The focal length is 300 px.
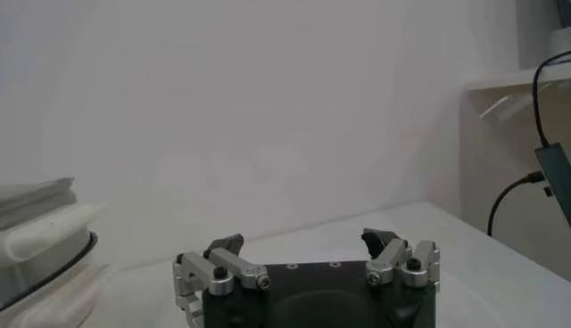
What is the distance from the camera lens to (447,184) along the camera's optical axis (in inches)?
23.36

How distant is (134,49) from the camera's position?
0.513m

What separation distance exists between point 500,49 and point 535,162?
232mm

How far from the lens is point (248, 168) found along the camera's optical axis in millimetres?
570

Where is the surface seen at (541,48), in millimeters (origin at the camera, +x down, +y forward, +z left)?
(-224, 539, -469)

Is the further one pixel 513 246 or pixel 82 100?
pixel 513 246

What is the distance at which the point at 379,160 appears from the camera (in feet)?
1.898

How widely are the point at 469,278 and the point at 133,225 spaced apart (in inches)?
22.81

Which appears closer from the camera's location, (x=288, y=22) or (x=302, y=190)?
(x=288, y=22)

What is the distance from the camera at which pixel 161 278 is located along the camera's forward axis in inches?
20.93

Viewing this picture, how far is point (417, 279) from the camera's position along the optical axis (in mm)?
140

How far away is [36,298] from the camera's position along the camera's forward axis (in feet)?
0.778

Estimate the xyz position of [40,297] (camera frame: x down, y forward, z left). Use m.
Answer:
(0.105, 0.239, 0.203)

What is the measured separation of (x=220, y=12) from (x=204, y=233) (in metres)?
0.417

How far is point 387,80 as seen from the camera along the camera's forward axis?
0.543 meters

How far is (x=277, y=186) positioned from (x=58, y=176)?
1.363 ft

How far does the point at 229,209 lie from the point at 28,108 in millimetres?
408

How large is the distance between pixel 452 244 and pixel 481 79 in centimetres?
32.1

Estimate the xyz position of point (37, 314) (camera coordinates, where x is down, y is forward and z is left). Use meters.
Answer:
(0.110, 0.222, 0.191)

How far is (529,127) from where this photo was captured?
0.542 meters
